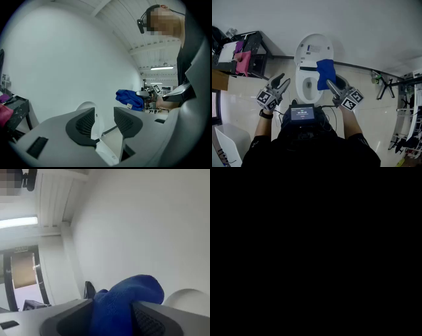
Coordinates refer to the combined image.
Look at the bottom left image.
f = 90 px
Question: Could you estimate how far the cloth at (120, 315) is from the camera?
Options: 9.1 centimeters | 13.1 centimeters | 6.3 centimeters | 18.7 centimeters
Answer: 9.1 centimeters

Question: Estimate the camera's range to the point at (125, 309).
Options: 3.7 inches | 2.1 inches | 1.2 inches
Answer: 3.7 inches

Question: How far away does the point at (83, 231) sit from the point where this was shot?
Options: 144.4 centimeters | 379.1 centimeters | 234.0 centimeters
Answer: 144.4 centimeters

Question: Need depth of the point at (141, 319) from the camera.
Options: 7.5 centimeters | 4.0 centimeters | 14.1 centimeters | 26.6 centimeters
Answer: 7.5 centimeters

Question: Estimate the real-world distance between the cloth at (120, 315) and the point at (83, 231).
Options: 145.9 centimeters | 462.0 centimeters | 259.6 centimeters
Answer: 145.9 centimeters

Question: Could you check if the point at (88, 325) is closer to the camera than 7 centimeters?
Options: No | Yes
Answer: No

